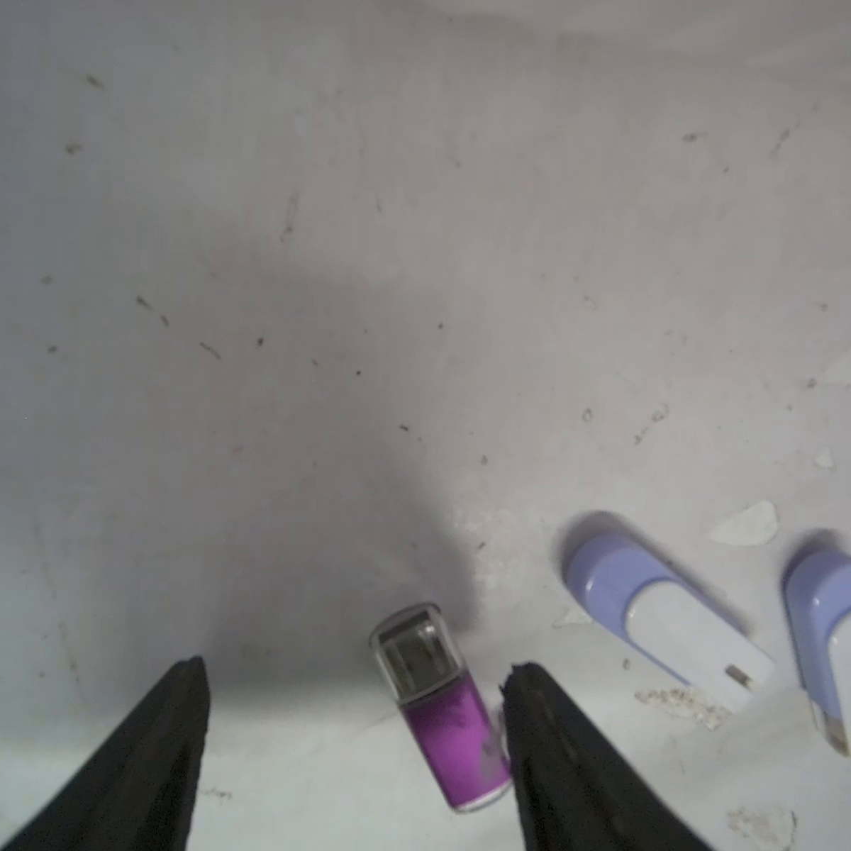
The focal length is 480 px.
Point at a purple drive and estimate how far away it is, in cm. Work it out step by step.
Position in the image: (414, 648)
Edges: (397, 613), (488, 802)
Apparent size = √((488 − 397)² + (802 − 613)²) = 210 px
Actual size ≈ 4.7 cm
Depth = focal length × actual size ÷ apparent size = 480 × 4.7 ÷ 210 = 10.7 cm
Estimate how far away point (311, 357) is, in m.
0.090
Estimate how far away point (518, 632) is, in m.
0.111
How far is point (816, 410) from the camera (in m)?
0.109
